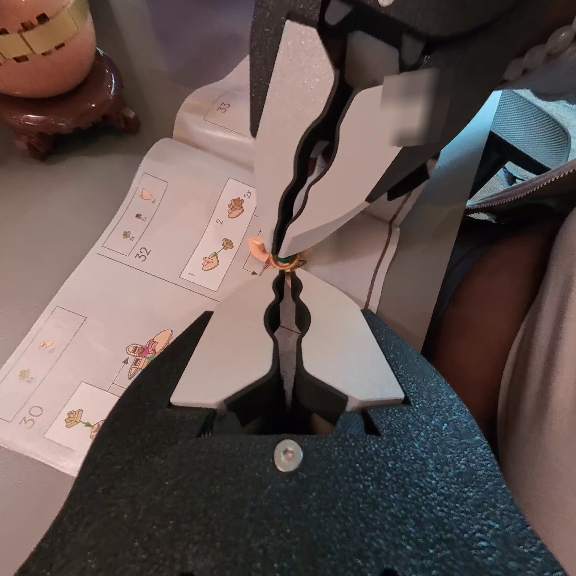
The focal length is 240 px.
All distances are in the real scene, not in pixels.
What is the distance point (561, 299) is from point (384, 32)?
0.15 metres

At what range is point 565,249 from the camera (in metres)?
0.14

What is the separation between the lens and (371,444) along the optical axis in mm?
51

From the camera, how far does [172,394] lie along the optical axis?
0.07 m

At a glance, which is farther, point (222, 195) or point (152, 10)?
point (152, 10)

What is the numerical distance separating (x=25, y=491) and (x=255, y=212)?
0.600 feet

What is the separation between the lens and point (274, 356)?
0.08 meters

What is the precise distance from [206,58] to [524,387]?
326 mm

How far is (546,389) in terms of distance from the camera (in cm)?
11.8

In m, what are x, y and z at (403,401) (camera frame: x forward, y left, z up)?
(0.064, -0.030, -0.030)

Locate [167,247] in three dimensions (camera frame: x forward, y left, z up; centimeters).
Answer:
(15.2, 7.6, 2.6)

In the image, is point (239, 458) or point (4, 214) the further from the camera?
point (4, 214)

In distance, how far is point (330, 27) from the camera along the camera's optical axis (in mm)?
88

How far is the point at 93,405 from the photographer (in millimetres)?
124

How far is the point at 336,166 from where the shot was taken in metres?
0.10

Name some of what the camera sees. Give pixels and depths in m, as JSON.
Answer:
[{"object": "green stud", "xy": [281, 259], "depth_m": 0.147}, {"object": "open instruction booklet", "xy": [130, 280], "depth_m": 0.144}]

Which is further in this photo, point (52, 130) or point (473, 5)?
point (52, 130)

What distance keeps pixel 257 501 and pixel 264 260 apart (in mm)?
126
